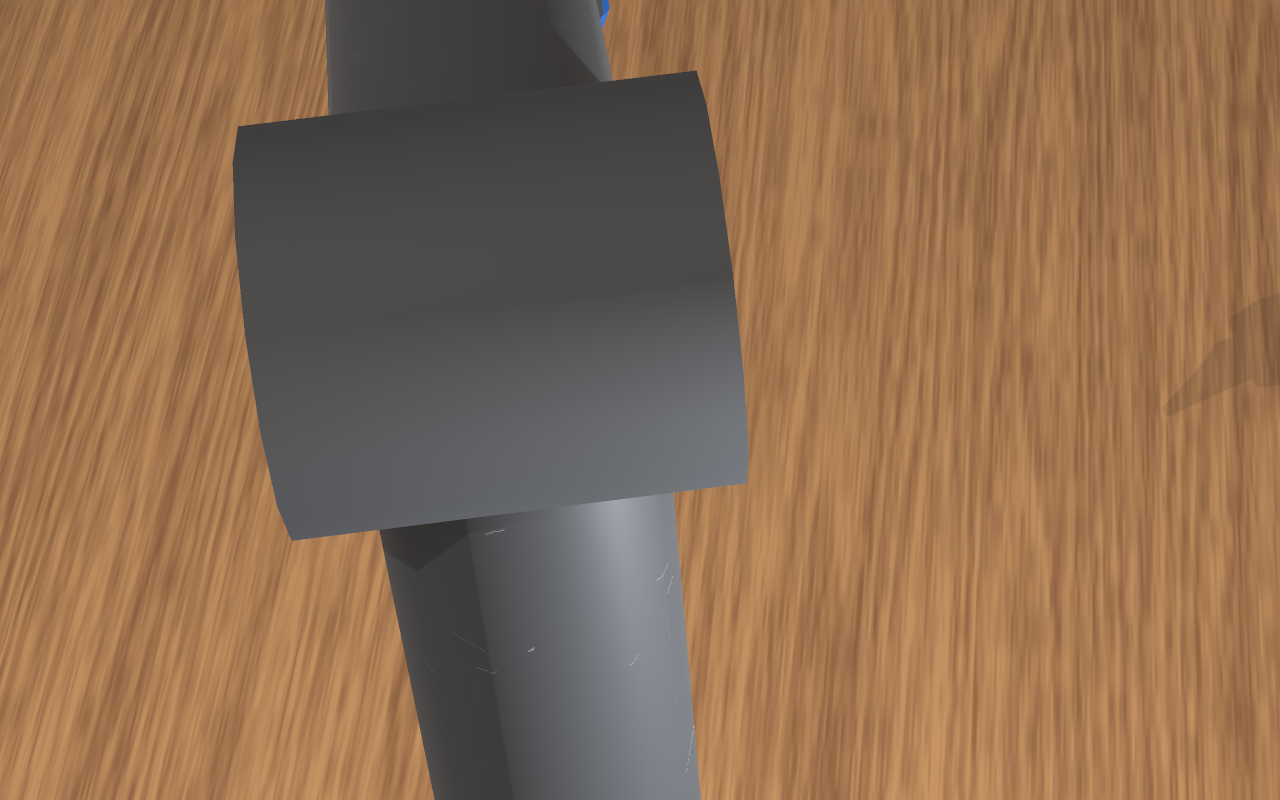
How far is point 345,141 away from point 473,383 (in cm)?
6.8

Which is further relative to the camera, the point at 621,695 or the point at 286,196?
the point at 621,695

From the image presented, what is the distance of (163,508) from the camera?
2.005m

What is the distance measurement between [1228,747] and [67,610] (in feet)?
2.796

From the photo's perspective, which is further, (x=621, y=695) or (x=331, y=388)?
(x=621, y=695)

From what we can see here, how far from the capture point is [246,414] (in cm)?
205.5

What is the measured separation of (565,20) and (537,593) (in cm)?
15.9

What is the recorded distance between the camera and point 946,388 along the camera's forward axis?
6.673 ft

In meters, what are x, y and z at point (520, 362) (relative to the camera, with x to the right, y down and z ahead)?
(-0.028, -0.009, 0.605)

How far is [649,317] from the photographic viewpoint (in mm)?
604

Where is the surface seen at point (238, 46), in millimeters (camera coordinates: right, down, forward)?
(-353, -311, 2301)

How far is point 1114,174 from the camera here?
84.92 inches

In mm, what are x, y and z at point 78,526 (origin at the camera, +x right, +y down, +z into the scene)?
(-429, 97, 1999)

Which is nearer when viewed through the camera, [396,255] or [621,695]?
[396,255]

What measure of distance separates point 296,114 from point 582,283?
1.684 m

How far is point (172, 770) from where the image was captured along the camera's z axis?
6.124ft

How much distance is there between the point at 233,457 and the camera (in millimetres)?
2031

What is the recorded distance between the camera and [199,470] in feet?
6.644

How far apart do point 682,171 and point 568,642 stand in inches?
5.59

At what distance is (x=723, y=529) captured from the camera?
1966mm

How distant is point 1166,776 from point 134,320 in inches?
35.14
